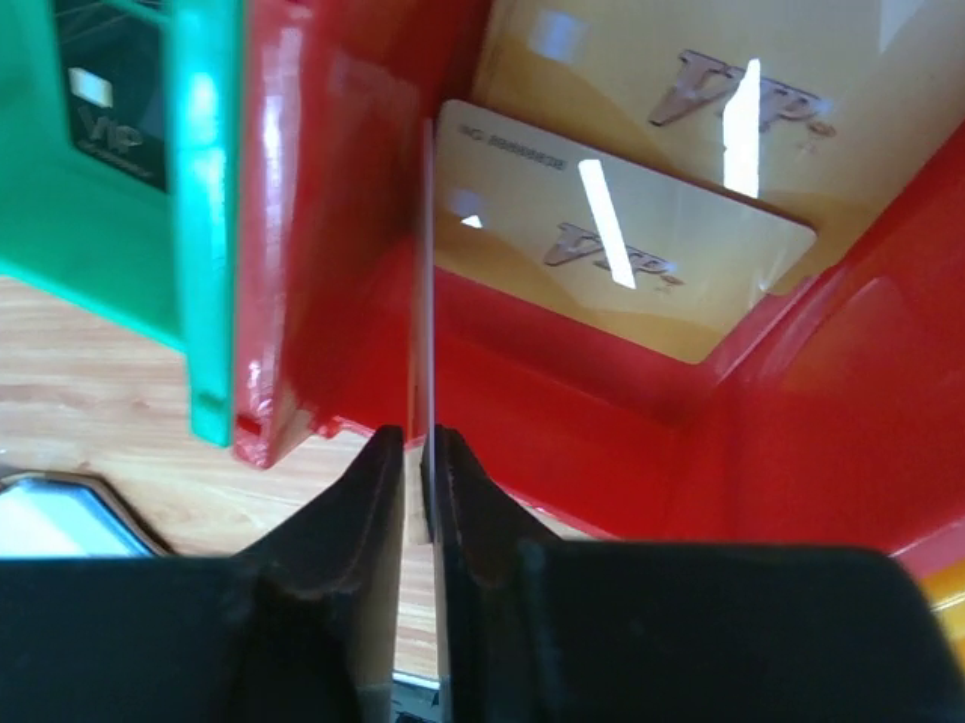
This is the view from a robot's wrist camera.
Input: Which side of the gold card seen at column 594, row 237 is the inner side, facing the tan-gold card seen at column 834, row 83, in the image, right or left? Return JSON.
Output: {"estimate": "right"}
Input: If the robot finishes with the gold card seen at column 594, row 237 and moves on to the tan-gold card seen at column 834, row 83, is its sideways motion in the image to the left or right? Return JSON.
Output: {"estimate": "right"}
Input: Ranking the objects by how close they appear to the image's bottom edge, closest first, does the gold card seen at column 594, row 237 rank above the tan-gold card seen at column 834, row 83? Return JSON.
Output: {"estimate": "yes"}
